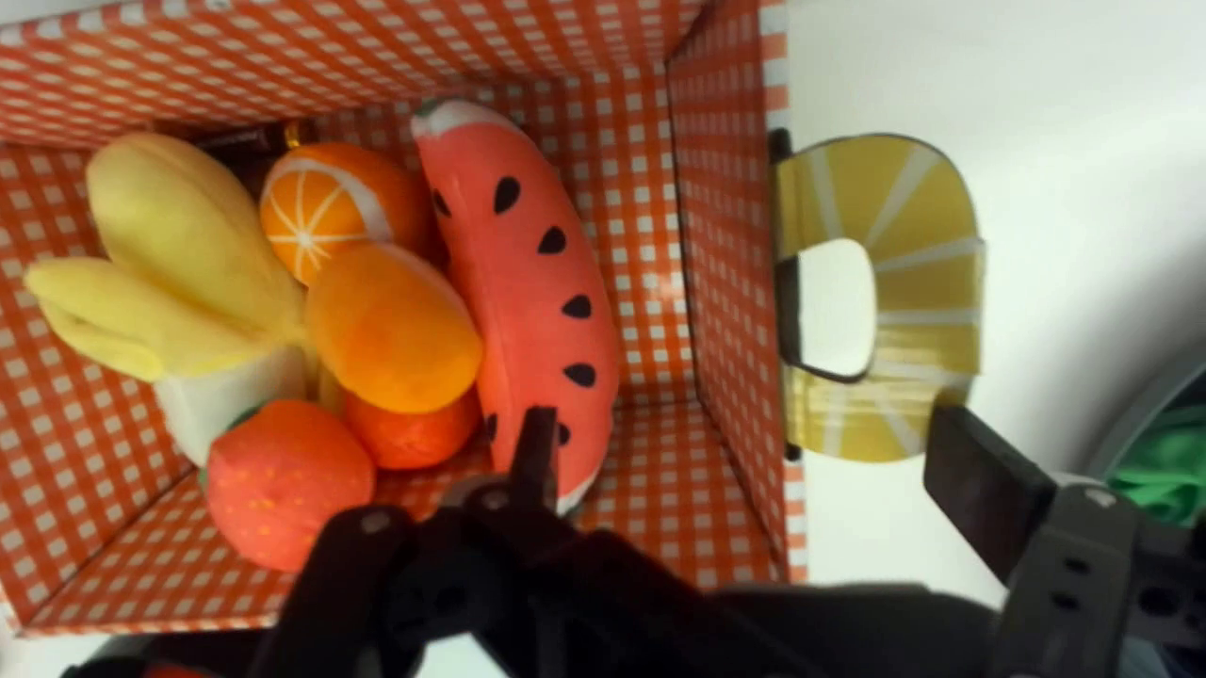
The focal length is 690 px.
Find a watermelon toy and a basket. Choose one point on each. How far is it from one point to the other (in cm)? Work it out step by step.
Watermelon toy: at (537, 311), depth ≈ 20.7 cm
Basket: at (725, 282), depth ≈ 19.5 cm
Offset in the image plane ≈ 5.5 cm
Depth offset = 20.7 - 19.5 = 1.2 cm
Total distance = √(offset in the image plane² + depth offset²) = √(5.5² + 1.2²) = 5.6 cm
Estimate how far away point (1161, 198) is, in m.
0.242
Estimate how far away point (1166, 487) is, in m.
0.244
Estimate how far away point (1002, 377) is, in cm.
27.2
